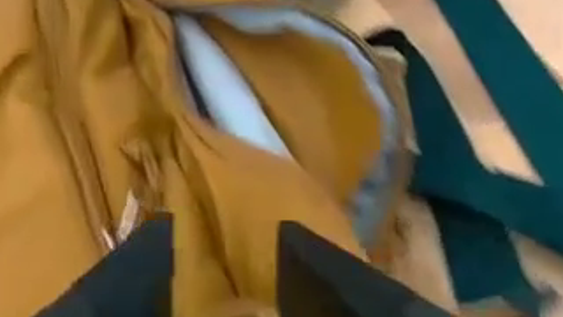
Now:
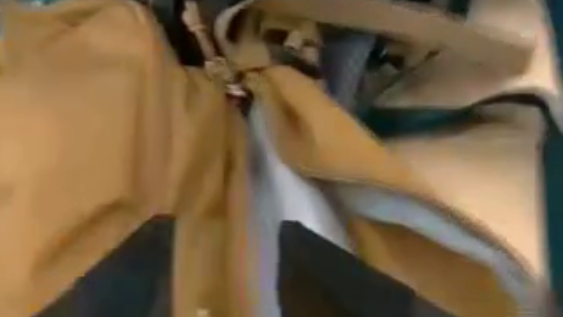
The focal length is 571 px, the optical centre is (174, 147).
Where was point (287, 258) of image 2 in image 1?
on the gripper
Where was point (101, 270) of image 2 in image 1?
on the gripper
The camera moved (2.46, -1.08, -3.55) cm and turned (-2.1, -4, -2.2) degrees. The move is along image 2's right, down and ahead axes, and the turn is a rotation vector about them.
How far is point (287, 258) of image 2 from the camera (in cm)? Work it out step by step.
In image 1: it moves with the camera, so can't triangulate
Depth: about 9.3 cm
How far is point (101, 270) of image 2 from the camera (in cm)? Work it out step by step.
In image 1: it moves with the camera, so can't triangulate
Depth: about 8.0 cm
